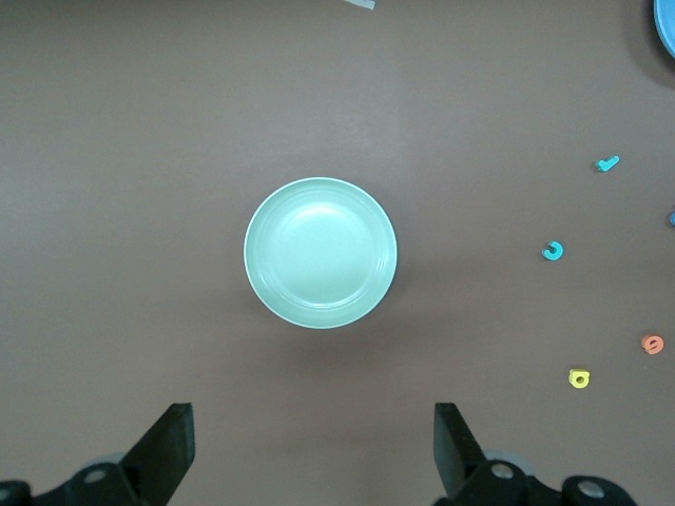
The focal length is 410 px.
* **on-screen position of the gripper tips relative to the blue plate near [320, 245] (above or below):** Below
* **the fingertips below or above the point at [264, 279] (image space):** Below
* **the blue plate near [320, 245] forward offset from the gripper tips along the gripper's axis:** 38.7 cm
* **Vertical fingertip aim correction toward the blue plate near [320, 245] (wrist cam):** Up
